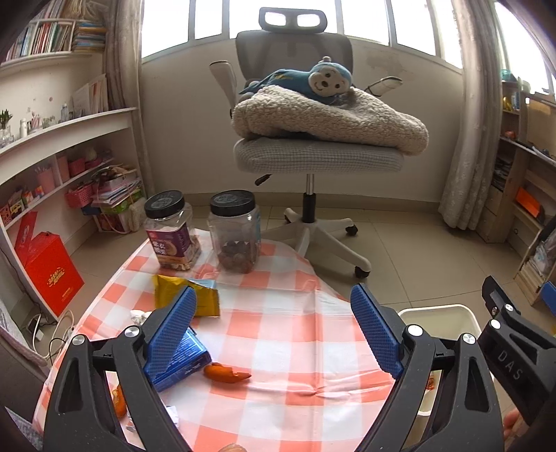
is the camera less than 60 centimeters away from point (x=386, y=164)
True or false?
=> true
is the camera less than 33 centimeters away from point (x=268, y=50)
True or false?
=> false
is the camera less than 300 centimeters away from point (x=182, y=135)
True or false?
=> true
is the camera less than 12 centimeters away from point (x=302, y=381)
True or false?
=> false
